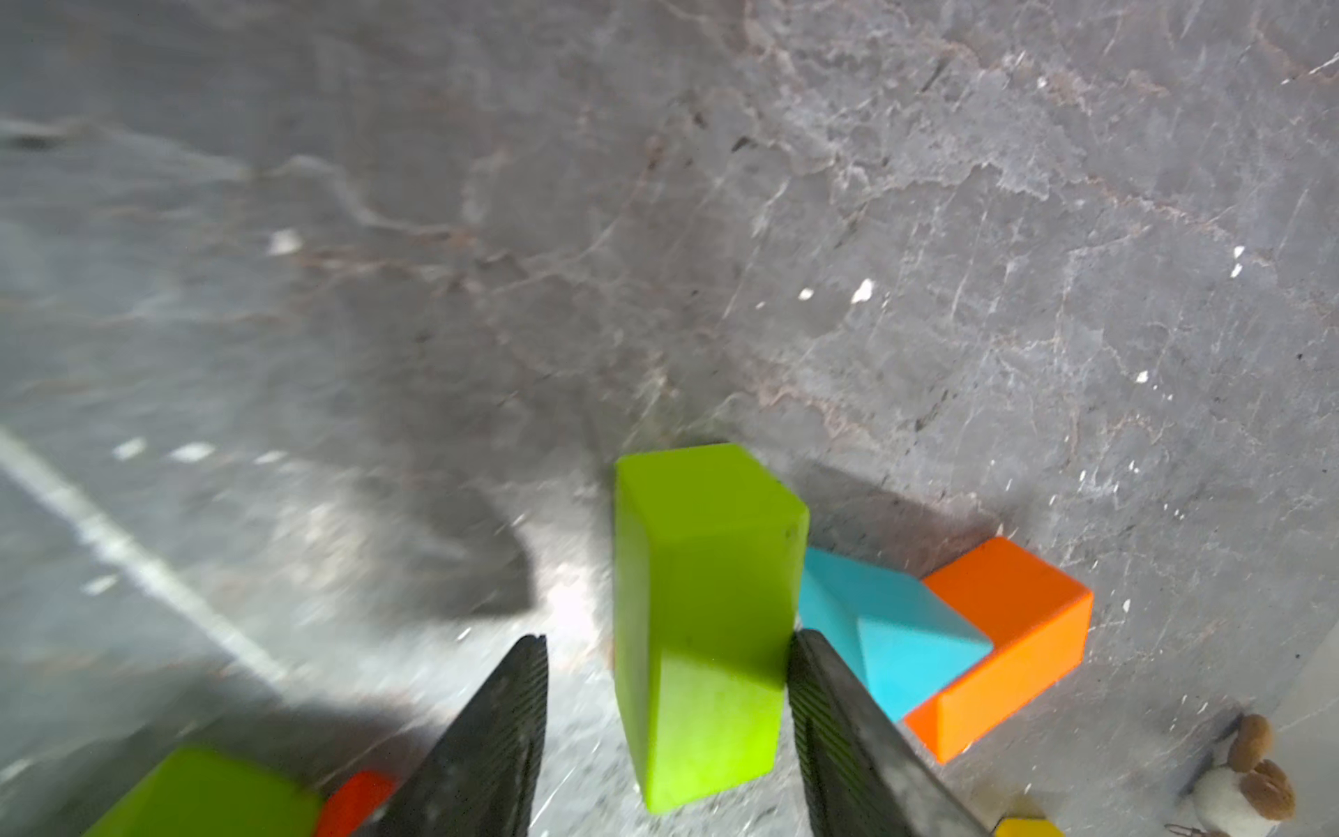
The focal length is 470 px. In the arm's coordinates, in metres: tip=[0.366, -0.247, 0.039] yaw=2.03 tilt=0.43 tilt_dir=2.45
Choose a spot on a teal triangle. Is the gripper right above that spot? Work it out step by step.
Teal triangle: at (888, 637)
Going straight down, the gripper lands at: (668, 670)
Gap right in the picture: about 0.048 m
Gap up in the picture: about 0.000 m
Picture right, in the arm's axes = (cos(yaw), sin(yaw)) = (cos(2.03), sin(2.03)) = (-0.443, 0.896)
Picture up, in the arm's axes = (-sin(yaw), cos(yaw)) = (-0.896, -0.443)
Move = gap right * picture right + gap up * picture up = 0.048 * (-0.443, 0.896) + 0.000 * (-0.896, -0.443) = (-0.021, 0.043) m
New position = tip + move = (0.366, -0.247) + (-0.021, 0.043) = (0.345, -0.204) m
Length of the move = sqrt((-0.021)^2 + 0.043^2) = 0.048 m
Lined up (within 0.02 m)? 0.048 >= 0.02, so no
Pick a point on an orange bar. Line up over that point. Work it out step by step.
Orange bar: at (1015, 637)
Going straight down, the gripper lands at: (668, 670)
Gap right in the picture: about 0.097 m
Gap up in the picture: about -0.018 m (measured parallel to the ground, though from here the point appears above the landing spot)
Picture right, in the arm's axes = (cos(yaw), sin(yaw)) = (cos(2.03), sin(2.03)) = (-0.443, 0.896)
Picture up, in the arm's axes = (-sin(yaw), cos(yaw)) = (-0.896, -0.443)
Move = gap right * picture right + gap up * picture up = 0.097 * (-0.443, 0.896) + (-0.018) * (-0.896, -0.443) = (-0.027, 0.095) m
New position = tip + move = (0.366, -0.247) + (-0.027, 0.095) = (0.339, -0.152) m
Length of the move = sqrt((-0.027)^2 + 0.095^2) = 0.099 m
Lined up before the move (within 0.02 m)? 0.099 >= 0.02, so no
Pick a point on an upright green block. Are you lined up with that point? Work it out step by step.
Upright green block: at (706, 617)
Going straight down, the gripper lands at: (668, 670)
Gap right in the picture: about 0.003 m
Gap up in the picture: about 0.019 m
Picture right, in the arm's axes = (cos(yaw), sin(yaw)) = (cos(2.03), sin(2.03)) = (-0.443, 0.896)
Picture up, in the arm's axes = (-sin(yaw), cos(yaw)) = (-0.896, -0.443)
Move = gap right * picture right + gap up * picture up = 0.003 * (-0.443, 0.896) + 0.019 * (-0.896, -0.443) = (-0.018, -0.006) m
New position = tip + move = (0.366, -0.247) + (-0.018, -0.006) = (0.348, -0.253) m
Length of the move = sqrt((-0.018)^2 + (-0.006)^2) = 0.019 m
Lined up (within 0.02 m)? 0.019 < 0.02, so yes
